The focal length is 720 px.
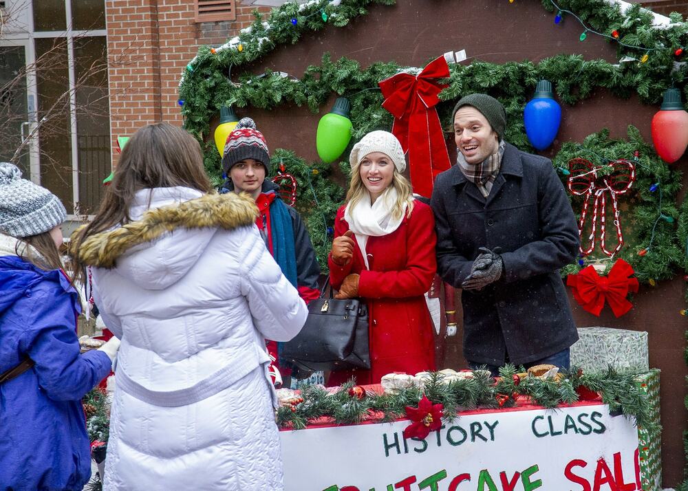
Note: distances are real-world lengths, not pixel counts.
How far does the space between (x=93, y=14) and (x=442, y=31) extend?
19.5 ft

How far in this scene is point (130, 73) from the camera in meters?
8.22

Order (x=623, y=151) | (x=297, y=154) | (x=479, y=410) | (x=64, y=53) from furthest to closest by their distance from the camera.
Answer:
1. (x=64, y=53)
2. (x=297, y=154)
3. (x=623, y=151)
4. (x=479, y=410)

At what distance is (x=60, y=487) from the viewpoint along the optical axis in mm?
2354

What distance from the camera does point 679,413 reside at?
4.41m

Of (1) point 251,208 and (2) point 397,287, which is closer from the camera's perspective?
(1) point 251,208

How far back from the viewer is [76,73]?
9.11 metres

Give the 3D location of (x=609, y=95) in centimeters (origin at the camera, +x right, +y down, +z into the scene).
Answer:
(163, -92, 445)

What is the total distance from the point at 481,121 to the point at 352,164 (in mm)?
830

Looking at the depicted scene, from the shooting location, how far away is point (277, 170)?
5.17 m

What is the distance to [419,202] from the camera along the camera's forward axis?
11.9 feet

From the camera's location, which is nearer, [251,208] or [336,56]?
[251,208]

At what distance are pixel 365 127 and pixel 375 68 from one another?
0.41 meters

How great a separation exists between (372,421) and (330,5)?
3186 millimetres

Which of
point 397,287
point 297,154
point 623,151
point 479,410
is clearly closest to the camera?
point 479,410

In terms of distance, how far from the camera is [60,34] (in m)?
9.21

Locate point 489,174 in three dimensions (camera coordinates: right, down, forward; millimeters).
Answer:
(668, -327, 3314)

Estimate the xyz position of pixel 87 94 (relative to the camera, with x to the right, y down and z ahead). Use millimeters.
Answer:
(-3208, -1890, 9031)

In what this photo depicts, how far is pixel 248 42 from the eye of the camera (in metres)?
5.16

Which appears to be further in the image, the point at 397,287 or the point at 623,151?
the point at 623,151

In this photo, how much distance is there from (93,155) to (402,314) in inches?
272

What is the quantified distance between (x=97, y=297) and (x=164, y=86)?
6.43 metres

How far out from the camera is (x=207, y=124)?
530 cm
